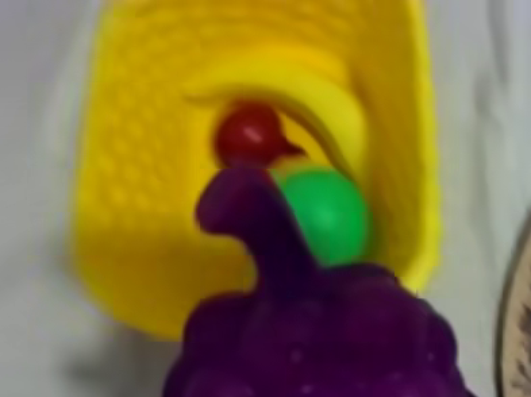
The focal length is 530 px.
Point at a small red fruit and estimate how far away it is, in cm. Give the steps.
Pixel: (251, 130)
Edge pixels: (219, 161), (280, 119)
Size in pixels = sqrt((280 - 219)^2 + (161 - 119)^2) = 74 px
Real size: about 5.3 cm
Distance from the camera = focal length * real size / size in pixels = 530 * 5.3 / 74 = 38.0 cm
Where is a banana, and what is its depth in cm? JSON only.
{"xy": [308, 96], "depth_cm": 37.2}
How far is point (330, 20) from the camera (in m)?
0.346
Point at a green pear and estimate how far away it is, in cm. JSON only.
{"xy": [329, 212], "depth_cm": 32.3}
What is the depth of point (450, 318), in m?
0.368
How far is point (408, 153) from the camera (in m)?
0.296
